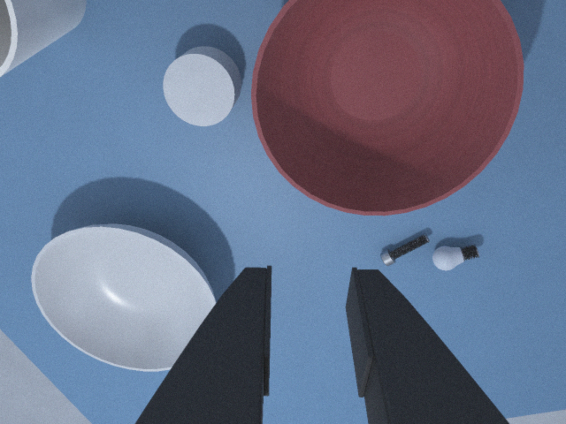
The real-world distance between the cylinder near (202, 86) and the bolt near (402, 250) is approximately 20.0 cm.
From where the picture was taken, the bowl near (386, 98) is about 30.7 cm away.
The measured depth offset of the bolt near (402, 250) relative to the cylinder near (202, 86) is 6.8 cm.
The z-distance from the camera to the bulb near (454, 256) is 35.2 cm.
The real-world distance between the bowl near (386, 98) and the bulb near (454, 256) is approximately 13.7 cm.
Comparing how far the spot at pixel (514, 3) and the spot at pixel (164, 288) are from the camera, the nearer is the spot at pixel (514, 3).
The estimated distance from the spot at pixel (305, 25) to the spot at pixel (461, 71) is 10.1 cm.
